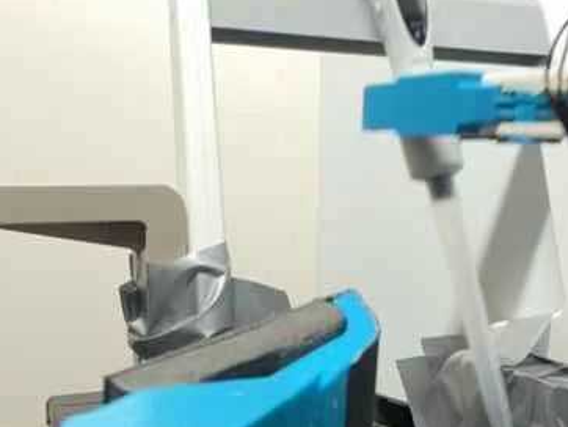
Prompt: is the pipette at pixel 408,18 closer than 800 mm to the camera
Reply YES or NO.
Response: YES

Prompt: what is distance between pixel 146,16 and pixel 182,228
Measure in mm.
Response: 771

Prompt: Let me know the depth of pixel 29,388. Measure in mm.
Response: 1053

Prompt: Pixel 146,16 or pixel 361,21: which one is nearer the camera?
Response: pixel 361,21

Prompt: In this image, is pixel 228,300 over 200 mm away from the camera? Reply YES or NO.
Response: YES

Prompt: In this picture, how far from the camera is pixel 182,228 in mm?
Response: 373

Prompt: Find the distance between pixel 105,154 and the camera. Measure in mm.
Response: 1036

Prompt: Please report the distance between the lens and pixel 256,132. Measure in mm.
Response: 1126

